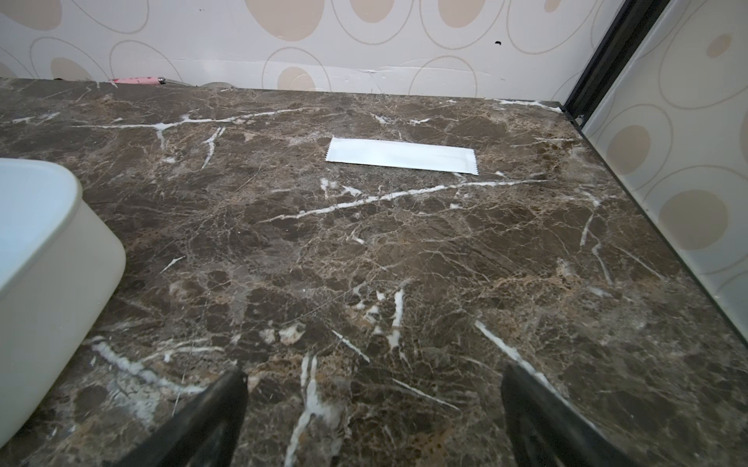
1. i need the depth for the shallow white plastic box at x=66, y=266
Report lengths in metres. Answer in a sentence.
In this image, the depth of the shallow white plastic box is roughly 0.138 metres.
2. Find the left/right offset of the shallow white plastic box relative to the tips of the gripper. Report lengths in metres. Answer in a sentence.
Relative to the jaws, the side-to-side position of the shallow white plastic box is 0.163 metres to the left.
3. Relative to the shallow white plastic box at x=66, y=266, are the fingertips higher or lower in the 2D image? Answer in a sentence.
The fingertips are lower in the 2D image.
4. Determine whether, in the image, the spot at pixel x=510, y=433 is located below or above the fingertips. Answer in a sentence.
In the image, the spot at pixel x=510, y=433 is below the fingertips.
